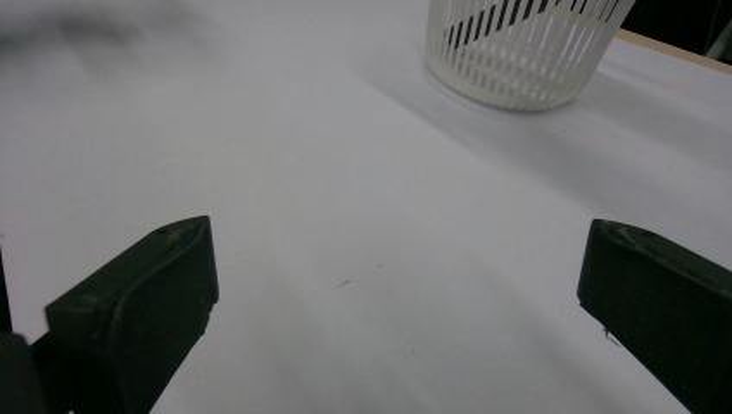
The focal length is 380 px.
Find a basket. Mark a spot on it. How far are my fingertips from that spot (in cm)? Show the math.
Where the fingertips would meet: pixel (395, 228), depth ≈ 11.2 cm
Basket: pixel (518, 47), depth ≈ 23.7 cm
Forward = object depth − fingertip depth = 23.7 − 11.2 = 12.5 cm
Right of the fingertips ≈ 8.9 cm
Down from the fingertips ≈ -10.8 cm
Total distance = √(forward² + right² + down²) = √(12.5² + 8.9² + (-10.8)²) = 18.8 cm
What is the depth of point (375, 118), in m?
0.26
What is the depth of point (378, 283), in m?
0.17
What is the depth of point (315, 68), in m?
0.31
